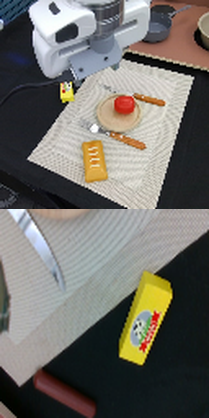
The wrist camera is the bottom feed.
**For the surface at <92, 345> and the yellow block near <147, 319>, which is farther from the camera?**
the surface at <92, 345>

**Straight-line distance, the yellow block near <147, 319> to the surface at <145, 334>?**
0.7 in

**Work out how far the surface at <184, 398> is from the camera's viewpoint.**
13.8 in

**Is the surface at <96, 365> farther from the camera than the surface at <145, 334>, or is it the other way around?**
the surface at <96, 365>

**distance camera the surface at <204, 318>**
11.4 in

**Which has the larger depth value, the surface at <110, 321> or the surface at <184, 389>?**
the surface at <184, 389>

